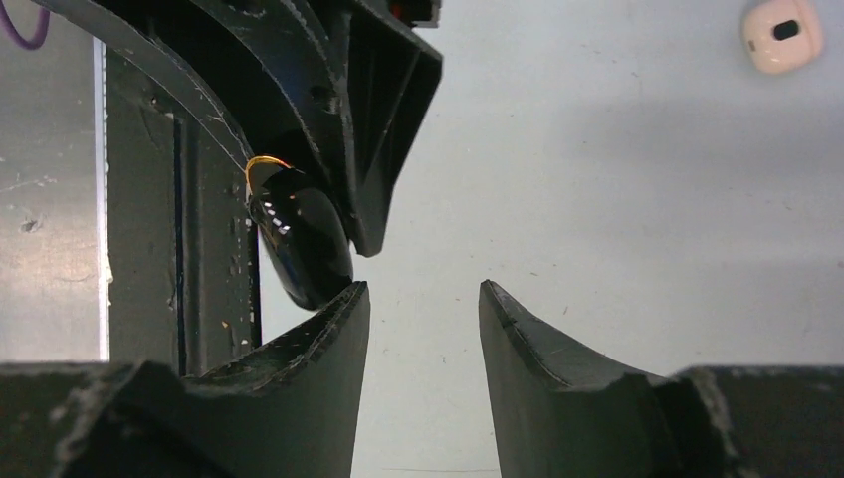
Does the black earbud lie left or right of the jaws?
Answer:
Left.
